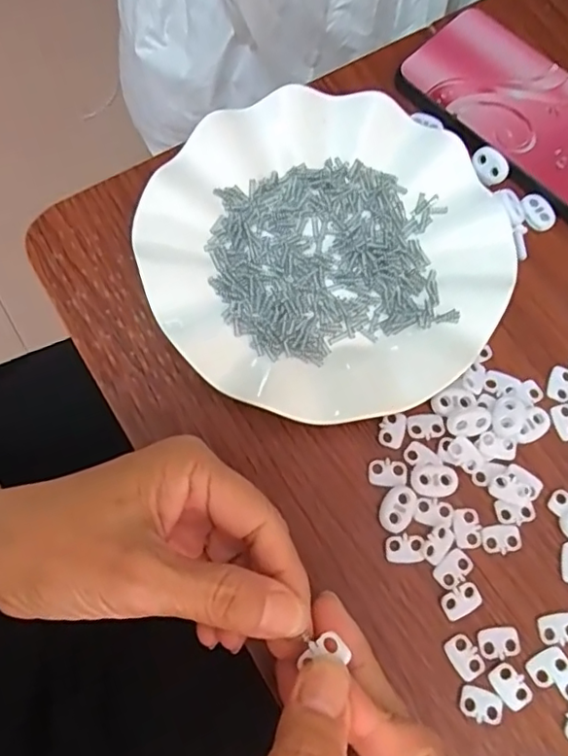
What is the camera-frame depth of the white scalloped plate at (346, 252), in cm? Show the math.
Opposite edges: (133, 254), (517, 254)
True span across the line of sight ≈ 20.2 cm
Apparent span = 517 - 133 = 384 px
Focal length ≈ 580 px
Distance from the camera = focal length · true span / apparent span = 580 · 20.2 / 384 = 30.5 cm
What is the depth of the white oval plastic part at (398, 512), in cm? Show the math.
Opposite edges: (397, 485), (397, 533)
True span across the line of sight ≈ 2.3 cm
Apparent span = 533 - 485 = 48 px
Distance from the camera = focal length · true span / apparent span = 580 · 2.3 / 48 = 27.8 cm
